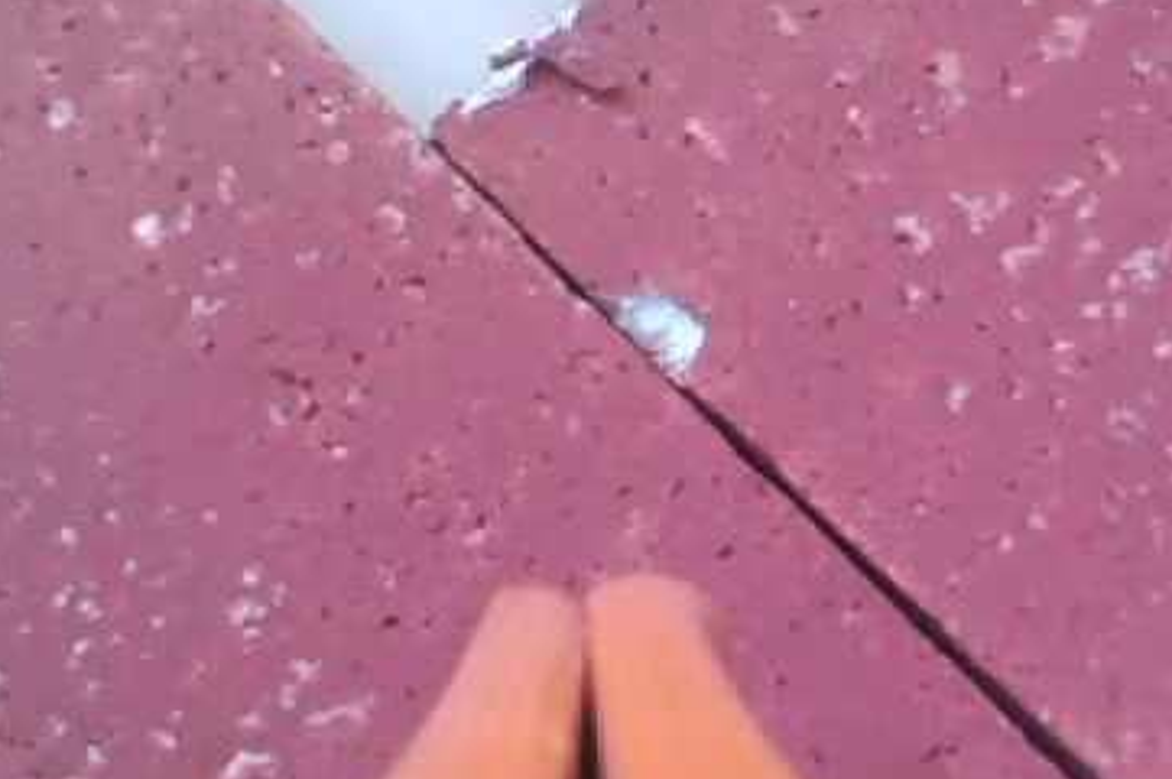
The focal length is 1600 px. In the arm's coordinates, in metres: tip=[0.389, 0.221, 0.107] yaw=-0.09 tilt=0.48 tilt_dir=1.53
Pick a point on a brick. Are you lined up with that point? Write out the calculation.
Brick: at (1131, 186)
Going straight down, the gripper lands at: (601, 617)
Offset right in the picture ≈ 0.067 m
Offset up in the picture ≈ 0.055 m
Picture right, in the arm's axes = (cos(yaw), sin(yaw)) = (cos(-0.09), sin(-0.09)) = (0.996, -0.090)
Picture up, in the arm's axes = (-sin(yaw), cos(yaw)) = (0.090, 0.996)
Move = offset right * picture right + offset up * picture up = 0.067 * (0.996, -0.090) + 0.055 * (0.090, 0.996) = (0.072, 0.049) m
Goal = tip + move = (0.389, 0.221) + (0.072, 0.049) = (0.461, 0.270) m
Length of the move = sqrt(0.072^2 + 0.049^2) = 0.087 m
Lined up (within 0.02 m)? 0.087 >= 0.02, so no
